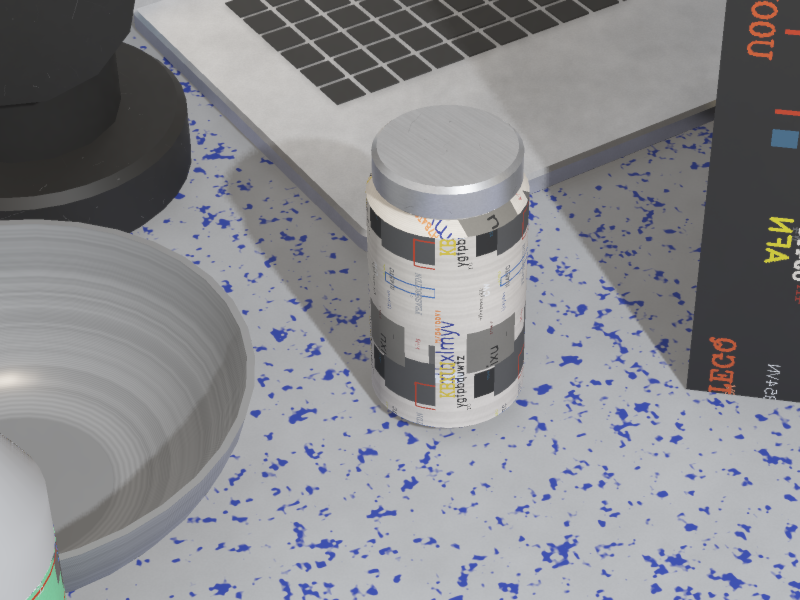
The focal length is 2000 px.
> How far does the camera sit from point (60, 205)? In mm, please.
862 mm
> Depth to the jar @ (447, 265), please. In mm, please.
735 mm
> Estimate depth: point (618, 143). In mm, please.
927 mm
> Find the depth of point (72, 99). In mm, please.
871 mm
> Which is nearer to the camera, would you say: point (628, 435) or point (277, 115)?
point (628, 435)
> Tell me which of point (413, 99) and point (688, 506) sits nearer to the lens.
point (688, 506)
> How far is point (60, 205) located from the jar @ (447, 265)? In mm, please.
209 mm
